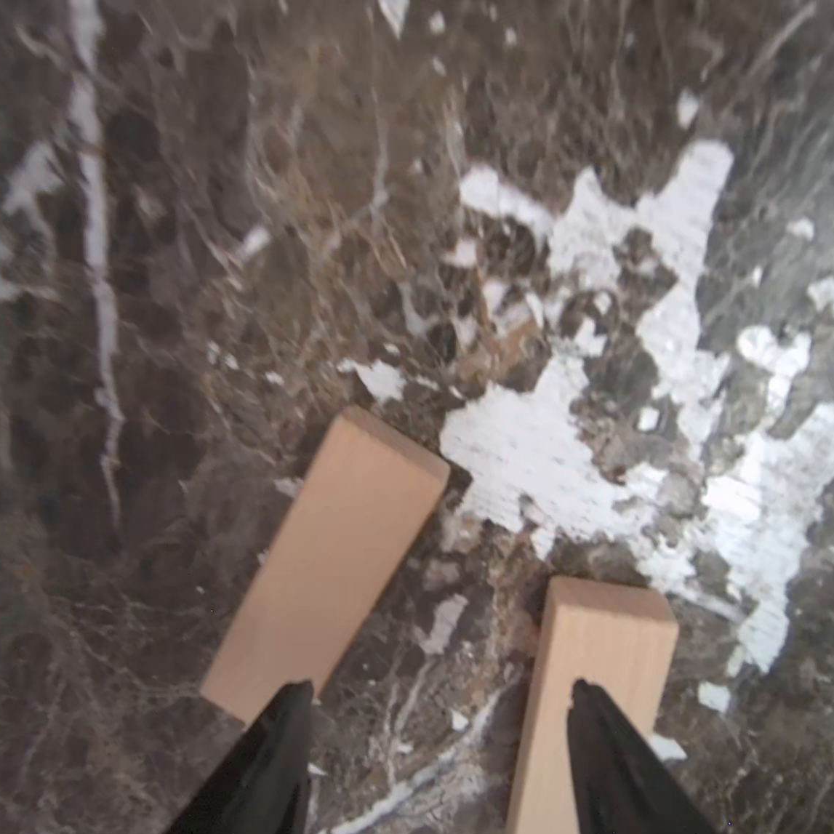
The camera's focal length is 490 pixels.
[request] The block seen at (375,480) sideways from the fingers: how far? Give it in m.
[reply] For the block seen at (375,480): 0.015 meters left.
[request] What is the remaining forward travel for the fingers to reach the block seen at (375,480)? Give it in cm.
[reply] About 3.4 centimeters along the axis.
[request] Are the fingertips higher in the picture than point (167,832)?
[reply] Yes.
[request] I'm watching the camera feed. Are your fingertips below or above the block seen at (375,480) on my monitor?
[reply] In the camera image, the fingertips are below the block seen at (375,480).
